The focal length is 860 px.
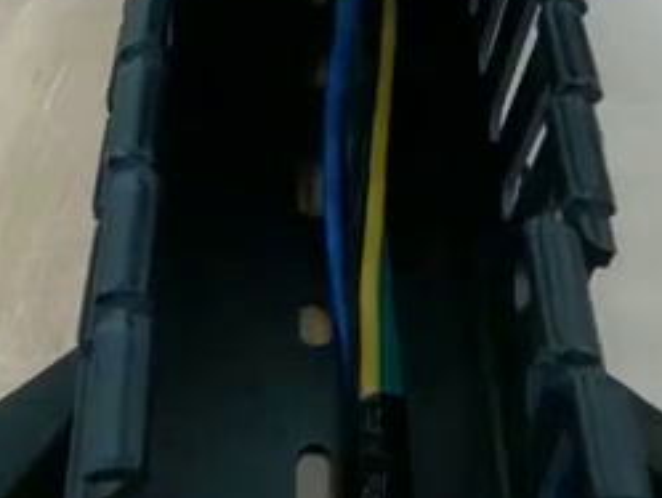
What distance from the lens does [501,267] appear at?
0.11m

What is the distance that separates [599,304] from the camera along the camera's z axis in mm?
119

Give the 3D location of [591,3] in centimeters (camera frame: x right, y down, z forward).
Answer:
(4.4, -4.2, 15.4)

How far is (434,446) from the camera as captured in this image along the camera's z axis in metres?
0.10

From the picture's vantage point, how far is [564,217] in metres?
0.08

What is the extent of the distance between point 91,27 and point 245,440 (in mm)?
71

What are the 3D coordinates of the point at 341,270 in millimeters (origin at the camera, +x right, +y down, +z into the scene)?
(1, 3, 115)

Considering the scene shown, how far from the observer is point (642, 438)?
79 mm

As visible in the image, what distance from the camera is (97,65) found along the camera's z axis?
130 millimetres

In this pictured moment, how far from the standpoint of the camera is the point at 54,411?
0.269ft

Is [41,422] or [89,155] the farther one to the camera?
[89,155]

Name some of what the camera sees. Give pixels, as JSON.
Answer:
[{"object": "cables", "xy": [376, 147]}]

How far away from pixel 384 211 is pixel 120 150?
5.2 cm

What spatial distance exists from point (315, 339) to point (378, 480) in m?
0.02

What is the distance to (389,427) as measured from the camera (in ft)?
0.34

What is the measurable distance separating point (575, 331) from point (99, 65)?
8.6 cm

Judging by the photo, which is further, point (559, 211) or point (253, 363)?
point (253, 363)

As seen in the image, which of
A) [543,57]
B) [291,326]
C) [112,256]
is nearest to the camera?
[112,256]
